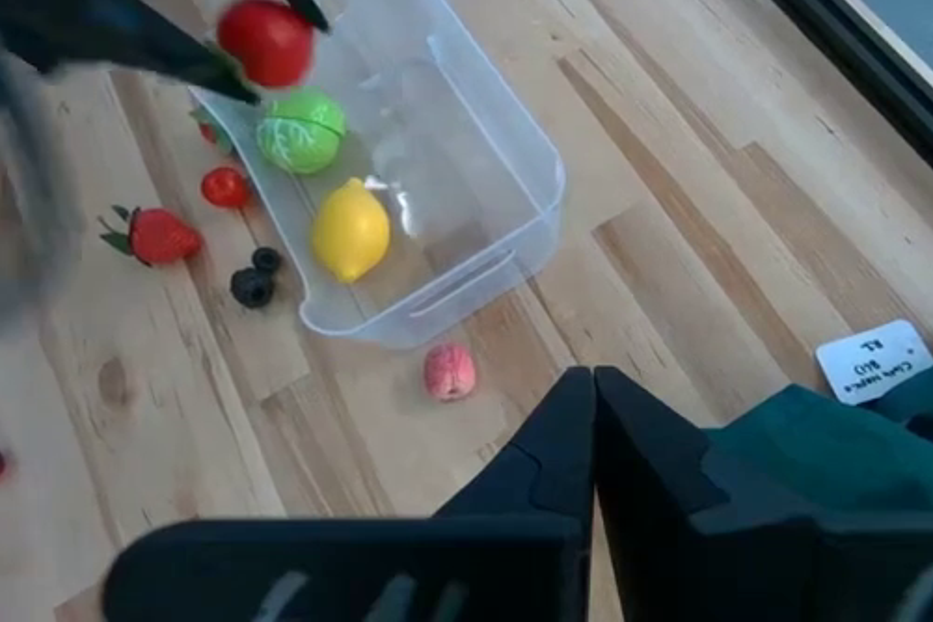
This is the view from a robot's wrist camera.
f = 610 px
If the gripper pushed the dark berry at (257, 285) sideways away from itself, which way would the dark berry at (257, 285) slide, left or right, from the camera's view?
[A] right
[B] left
=> [B]
Suppose the wrist-camera picture is spun 180 degrees. Of the green ball at (298, 135) or the yellow lemon at (351, 231), which ends up closer to the image's bottom?
[A] the green ball
[B] the yellow lemon
=> [A]
If you counted objects on each side of the photo's vertical midline, which side's count, left or right, would leave out the green ball at (298, 135)?
[A] left
[B] right
=> [B]
